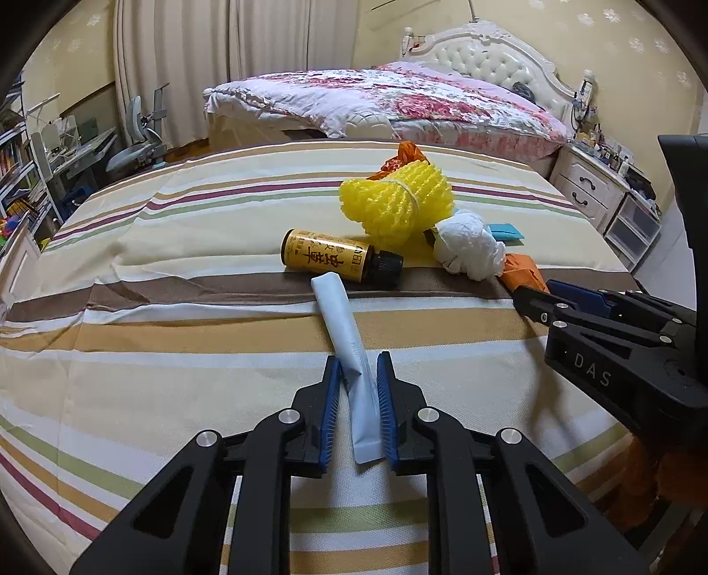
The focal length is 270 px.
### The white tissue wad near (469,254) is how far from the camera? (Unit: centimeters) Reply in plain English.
Depth: 15.2 cm.

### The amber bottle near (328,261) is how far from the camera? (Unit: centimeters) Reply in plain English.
Depth: 15.2 cm.

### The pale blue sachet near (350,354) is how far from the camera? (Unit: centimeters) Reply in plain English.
Depth: 12.2 cm.

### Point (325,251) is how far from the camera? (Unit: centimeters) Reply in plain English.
Depth: 15.2 cm.

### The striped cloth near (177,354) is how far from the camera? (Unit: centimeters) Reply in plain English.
Depth: 12.3 cm.

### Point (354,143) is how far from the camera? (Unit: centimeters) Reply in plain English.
Depth: 32.2 cm.

